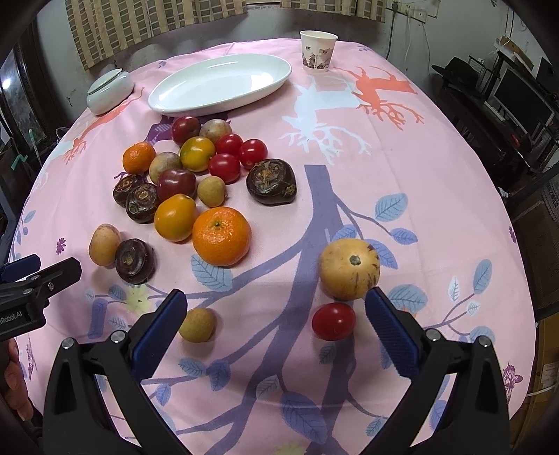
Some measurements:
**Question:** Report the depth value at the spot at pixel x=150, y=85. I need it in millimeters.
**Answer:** It's about 370 millimeters away.

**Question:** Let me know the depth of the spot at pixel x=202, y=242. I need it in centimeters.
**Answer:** It's roughly 14.9 centimeters from the lens.

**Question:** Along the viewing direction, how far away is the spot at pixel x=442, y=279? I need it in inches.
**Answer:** The spot at pixel x=442, y=279 sits about 6.0 inches away.

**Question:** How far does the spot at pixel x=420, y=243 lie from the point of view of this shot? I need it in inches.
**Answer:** About 6.8 inches.

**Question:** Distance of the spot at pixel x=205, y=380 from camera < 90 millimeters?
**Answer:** no

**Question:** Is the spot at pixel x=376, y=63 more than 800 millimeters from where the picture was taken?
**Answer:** no

